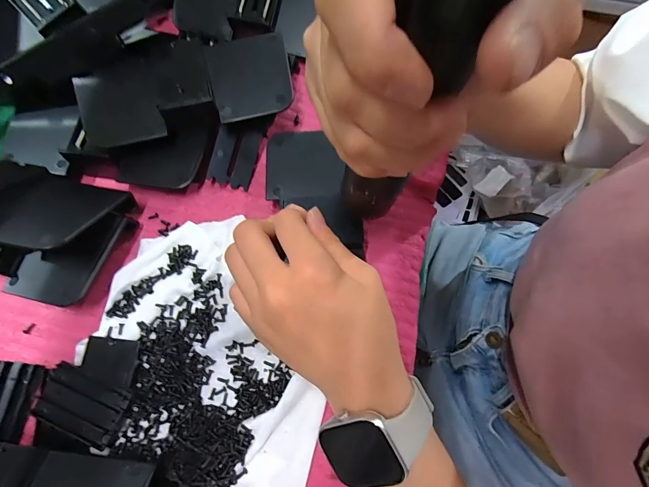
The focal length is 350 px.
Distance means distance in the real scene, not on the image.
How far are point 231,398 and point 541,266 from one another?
25.8 cm

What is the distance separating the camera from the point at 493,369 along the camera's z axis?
37.0 cm

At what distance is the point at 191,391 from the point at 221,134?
7.59 inches

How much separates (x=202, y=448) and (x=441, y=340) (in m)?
0.31

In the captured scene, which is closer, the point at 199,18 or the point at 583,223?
the point at 583,223

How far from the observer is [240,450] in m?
0.22

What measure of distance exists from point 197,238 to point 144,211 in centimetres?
5.3

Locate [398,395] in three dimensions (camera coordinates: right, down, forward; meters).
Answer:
(0.041, 0.084, 0.197)

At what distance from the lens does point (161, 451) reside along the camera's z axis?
225mm

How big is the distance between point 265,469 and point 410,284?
0.16m

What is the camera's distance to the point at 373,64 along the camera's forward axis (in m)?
0.10

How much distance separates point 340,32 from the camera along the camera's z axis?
9.8 centimetres

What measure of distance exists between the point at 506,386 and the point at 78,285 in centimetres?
38.1

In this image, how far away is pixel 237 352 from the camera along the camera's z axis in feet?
0.81

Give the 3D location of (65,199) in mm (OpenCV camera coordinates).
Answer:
(-183, -31, 250)

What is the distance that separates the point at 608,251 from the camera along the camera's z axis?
0.22 meters

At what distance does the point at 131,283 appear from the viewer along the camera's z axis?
26.1 cm

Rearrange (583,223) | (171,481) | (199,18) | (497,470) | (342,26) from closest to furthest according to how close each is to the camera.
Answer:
(342,26)
(171,481)
(583,223)
(199,18)
(497,470)

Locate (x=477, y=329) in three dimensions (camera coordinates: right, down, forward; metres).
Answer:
(0.170, 0.095, 0.392)

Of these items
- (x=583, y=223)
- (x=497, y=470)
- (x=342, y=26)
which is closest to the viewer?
(x=342, y=26)

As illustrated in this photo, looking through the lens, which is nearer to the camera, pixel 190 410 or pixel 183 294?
pixel 190 410

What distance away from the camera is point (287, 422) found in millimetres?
234

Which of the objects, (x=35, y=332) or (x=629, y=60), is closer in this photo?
(x=629, y=60)
